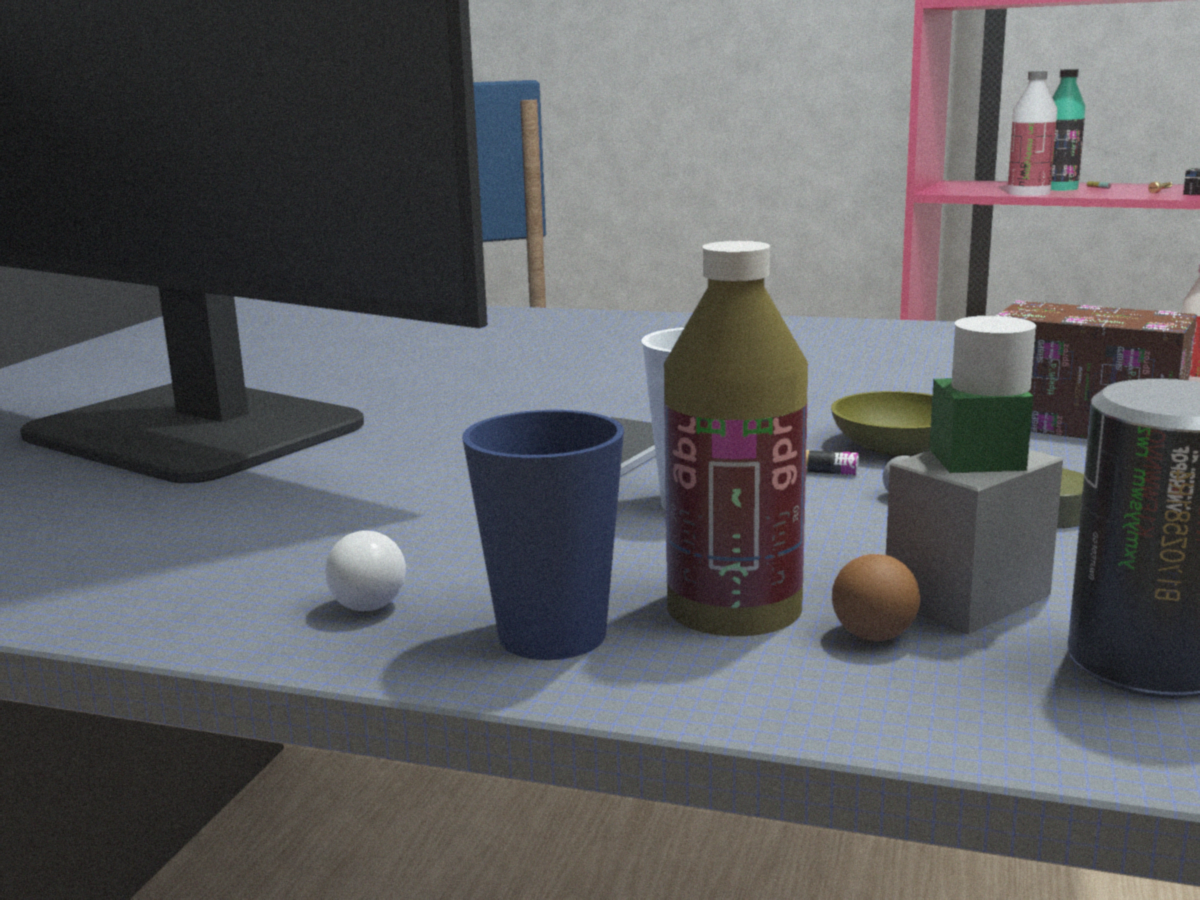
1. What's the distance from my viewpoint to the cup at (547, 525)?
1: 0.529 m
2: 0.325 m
1: 0.529 m
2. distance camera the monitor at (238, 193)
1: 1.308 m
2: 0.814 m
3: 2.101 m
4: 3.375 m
2: 0.814 m
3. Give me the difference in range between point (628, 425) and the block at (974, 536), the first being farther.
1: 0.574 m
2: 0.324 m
2: 0.324 m
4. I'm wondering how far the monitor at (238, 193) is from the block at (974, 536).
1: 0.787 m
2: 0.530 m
2: 0.530 m
